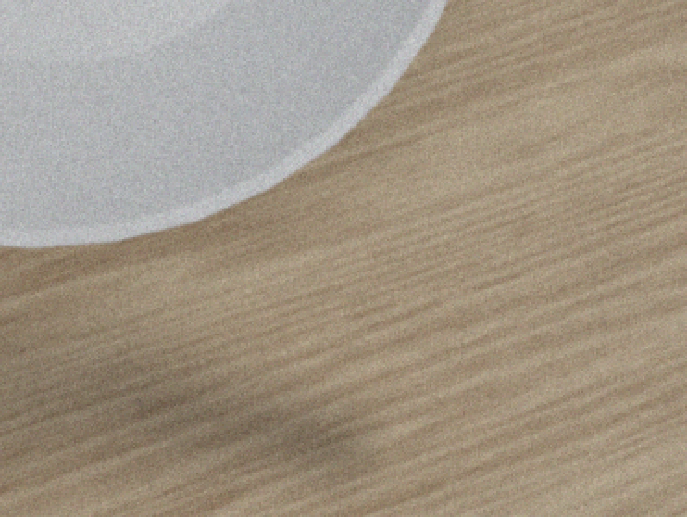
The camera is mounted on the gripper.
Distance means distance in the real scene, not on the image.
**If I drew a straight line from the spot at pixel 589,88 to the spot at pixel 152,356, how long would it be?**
Approximately 111 mm.

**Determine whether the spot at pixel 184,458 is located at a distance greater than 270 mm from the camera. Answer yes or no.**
No.

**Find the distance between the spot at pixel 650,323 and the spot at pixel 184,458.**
That's roughly 106 mm.

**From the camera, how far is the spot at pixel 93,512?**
Estimated at 185 mm.

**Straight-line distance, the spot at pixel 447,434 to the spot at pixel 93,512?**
About 75 mm apart.

